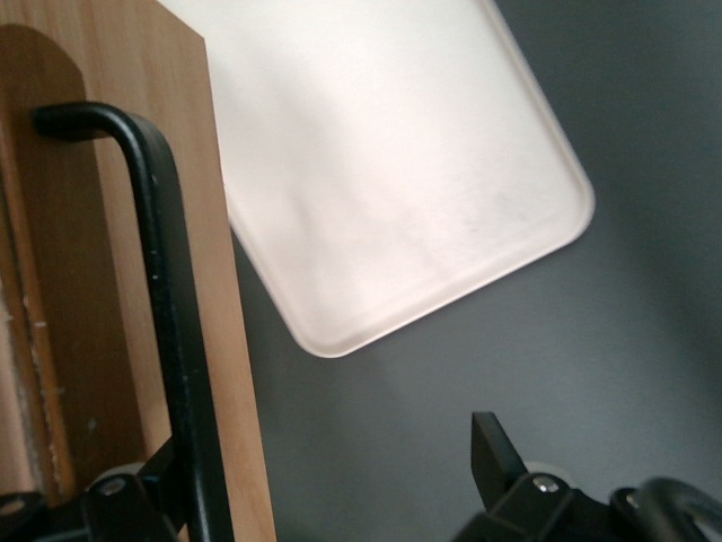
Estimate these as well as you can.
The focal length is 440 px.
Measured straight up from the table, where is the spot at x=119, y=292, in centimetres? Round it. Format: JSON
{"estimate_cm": 26}
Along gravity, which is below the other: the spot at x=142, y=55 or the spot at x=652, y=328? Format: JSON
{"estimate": "spot at x=652, y=328"}
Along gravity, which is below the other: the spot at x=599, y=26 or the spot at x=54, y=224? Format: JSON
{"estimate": "spot at x=599, y=26"}
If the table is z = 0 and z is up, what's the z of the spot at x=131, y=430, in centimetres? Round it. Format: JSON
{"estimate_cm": 26}
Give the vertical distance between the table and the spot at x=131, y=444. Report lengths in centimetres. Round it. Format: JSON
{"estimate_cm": 26}
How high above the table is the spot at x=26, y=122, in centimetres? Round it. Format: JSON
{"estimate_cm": 28}
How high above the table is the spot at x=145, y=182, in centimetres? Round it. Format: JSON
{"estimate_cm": 27}
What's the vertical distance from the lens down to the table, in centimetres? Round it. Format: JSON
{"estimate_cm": 37}
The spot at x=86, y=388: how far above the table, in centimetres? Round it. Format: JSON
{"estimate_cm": 28}
